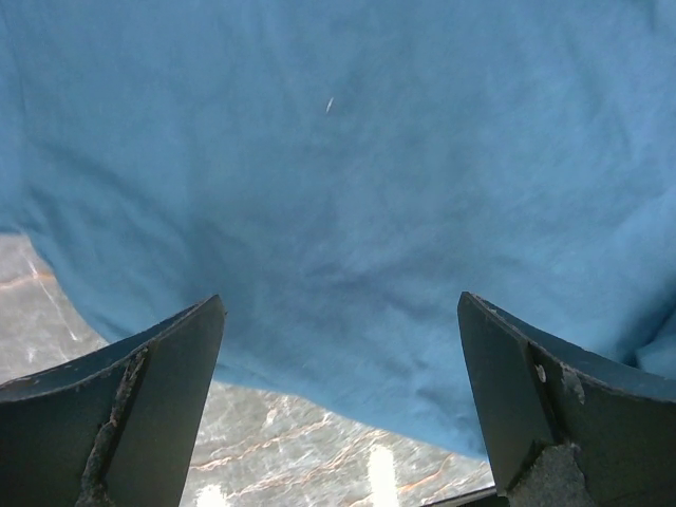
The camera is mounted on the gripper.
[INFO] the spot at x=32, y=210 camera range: 18.9 cm
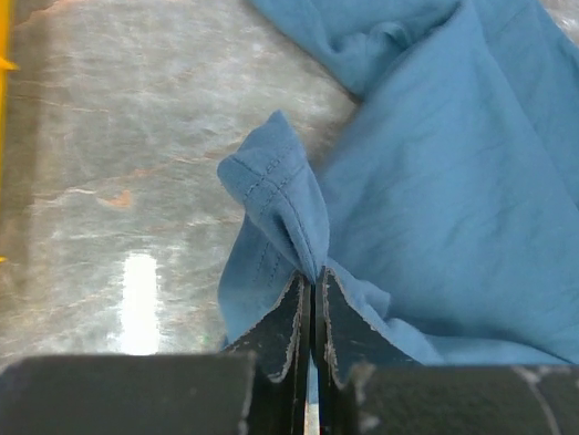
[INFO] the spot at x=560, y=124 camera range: 35.9 cm
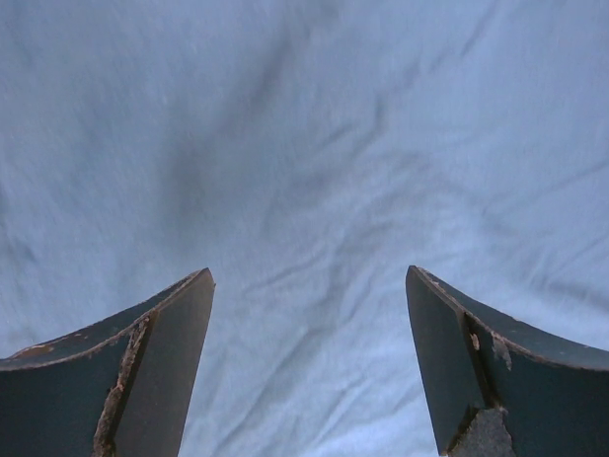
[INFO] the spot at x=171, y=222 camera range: 19.3 cm
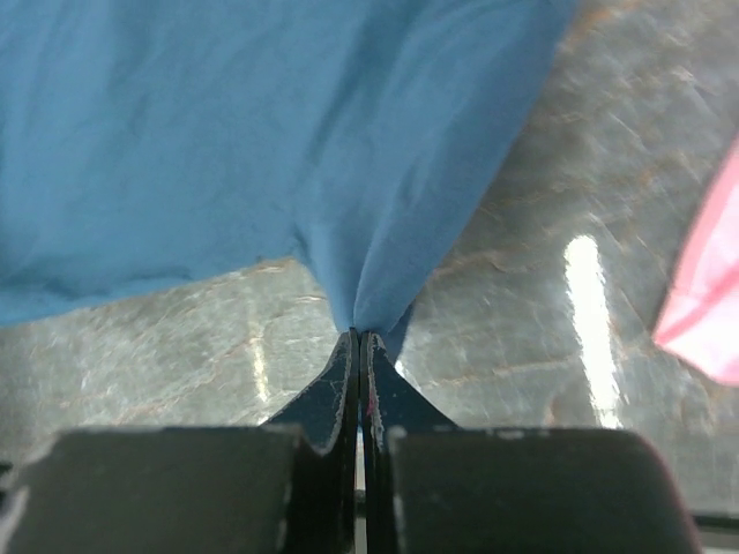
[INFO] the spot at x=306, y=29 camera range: 29.3 cm
